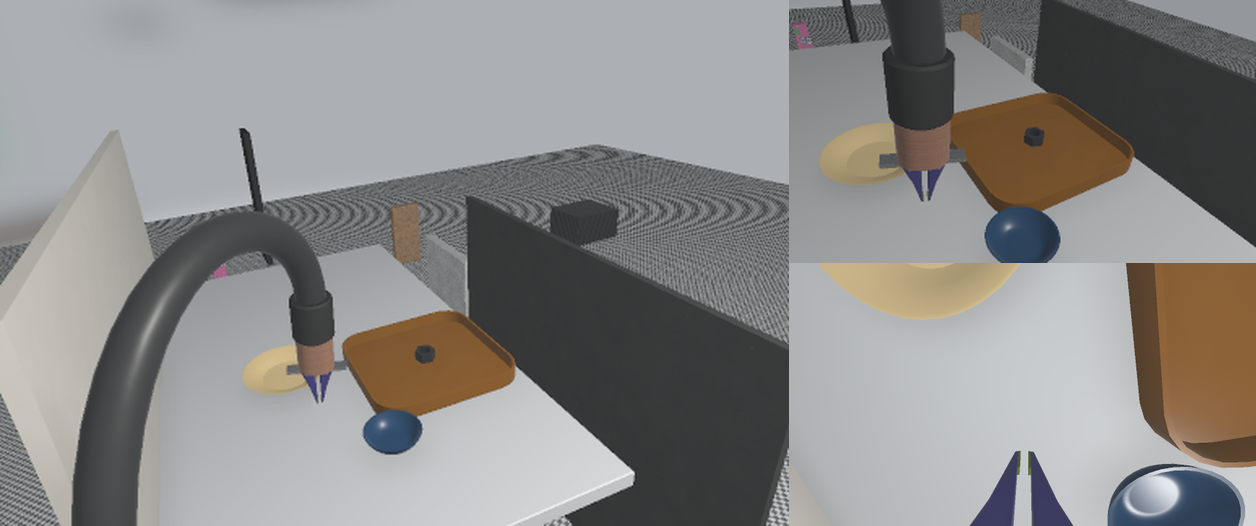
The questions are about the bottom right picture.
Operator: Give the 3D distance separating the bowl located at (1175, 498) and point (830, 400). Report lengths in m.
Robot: 0.354
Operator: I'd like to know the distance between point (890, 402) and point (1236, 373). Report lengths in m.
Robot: 0.298
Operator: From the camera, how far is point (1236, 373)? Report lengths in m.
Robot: 0.133
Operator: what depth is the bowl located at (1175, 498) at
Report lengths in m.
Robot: 0.164
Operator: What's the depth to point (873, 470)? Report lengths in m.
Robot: 0.192
